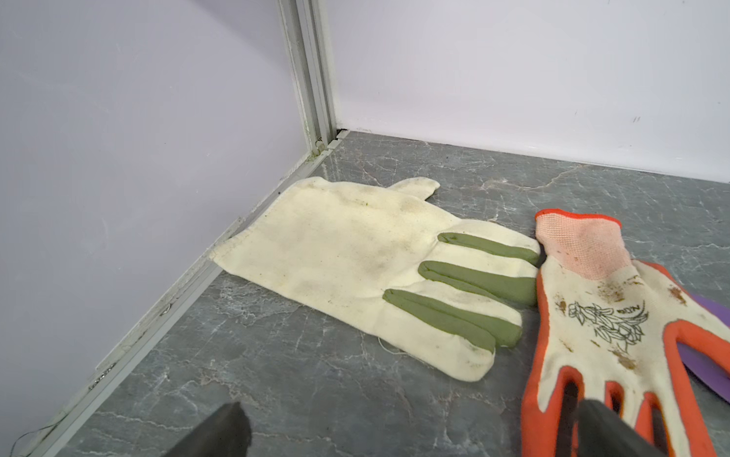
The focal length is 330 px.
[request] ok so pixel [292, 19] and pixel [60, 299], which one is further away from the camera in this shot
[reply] Pixel [292, 19]
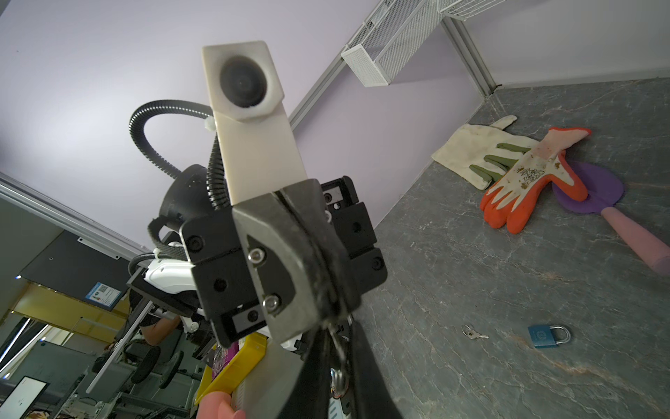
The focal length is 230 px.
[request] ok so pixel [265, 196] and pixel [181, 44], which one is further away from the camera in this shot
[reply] Pixel [181, 44]
